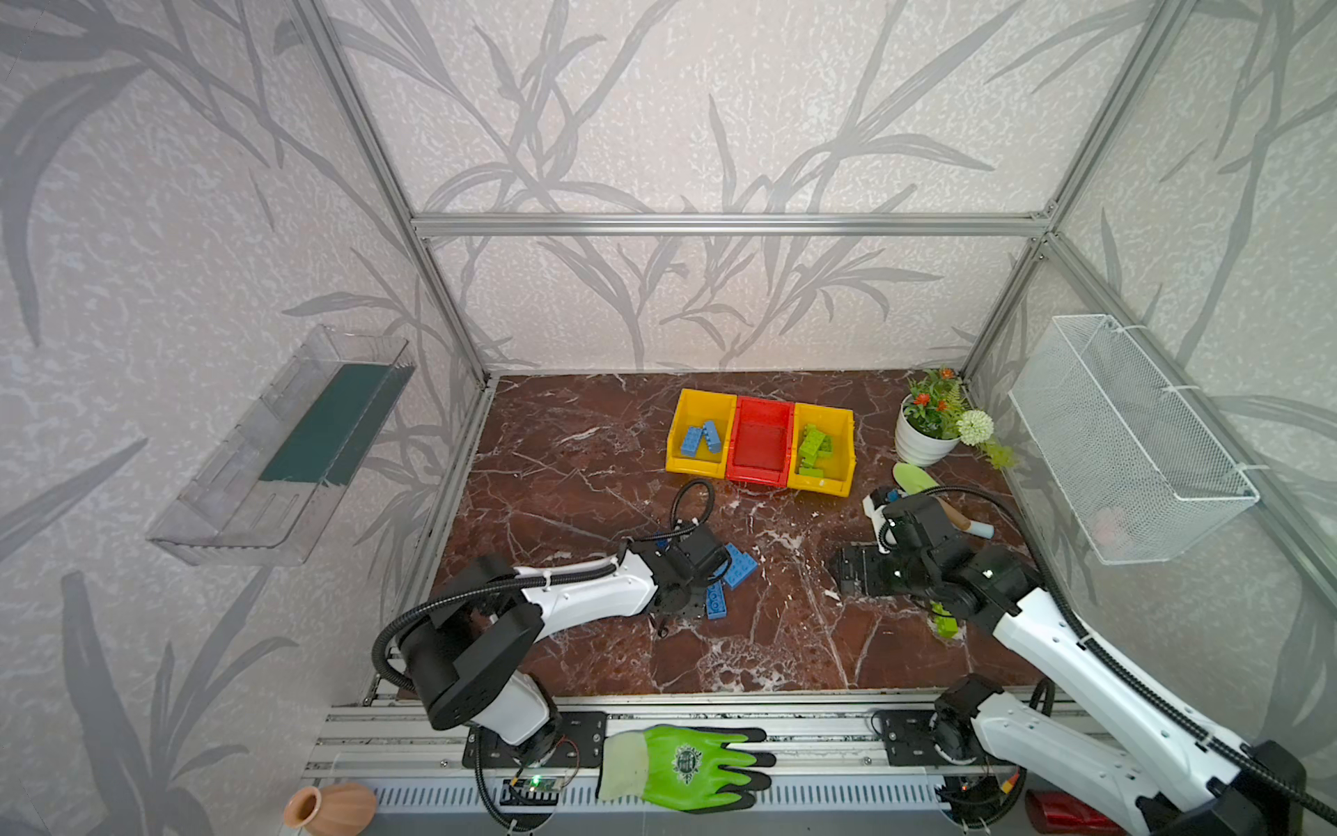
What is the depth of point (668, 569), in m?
0.641
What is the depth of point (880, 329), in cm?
118.7
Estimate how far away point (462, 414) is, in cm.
120.4
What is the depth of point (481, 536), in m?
0.967
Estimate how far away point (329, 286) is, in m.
0.782
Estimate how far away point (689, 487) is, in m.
0.818
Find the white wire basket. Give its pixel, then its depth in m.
(1128, 474), 0.797 m
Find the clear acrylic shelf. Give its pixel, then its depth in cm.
(260, 499), 64.8 cm
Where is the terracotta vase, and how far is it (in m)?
(327, 809), 0.614 m
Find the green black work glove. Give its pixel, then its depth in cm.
(695, 770), 71.0 cm
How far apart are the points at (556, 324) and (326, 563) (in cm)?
62.4
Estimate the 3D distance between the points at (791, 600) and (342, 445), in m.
0.709
